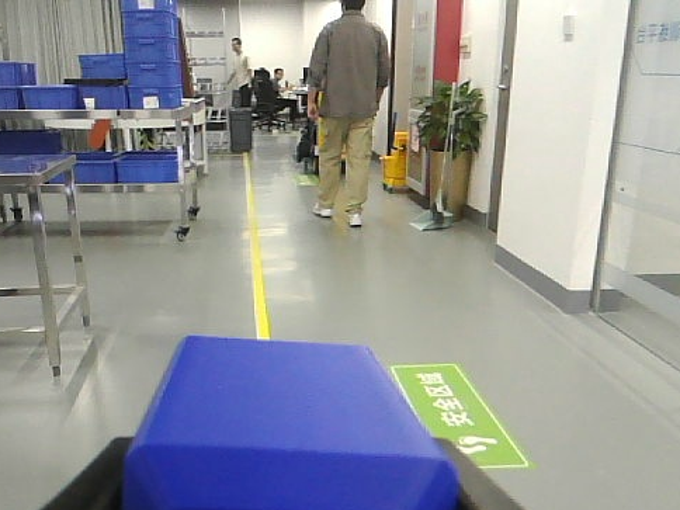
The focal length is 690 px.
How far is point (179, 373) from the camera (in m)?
0.120
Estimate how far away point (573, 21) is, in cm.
309.7
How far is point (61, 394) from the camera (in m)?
2.503
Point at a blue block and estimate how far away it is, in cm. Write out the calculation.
Location: (283, 464)
Edge pixels: (124, 505), (454, 508)
Apparent size = sqrt((454 - 124)**2 + (508 - 505)**2) = 330 px
True size ~ 4.5 cm
Depth = focal length * true size / apparent size = 690 * 4.5 / 330 = 9.4 cm
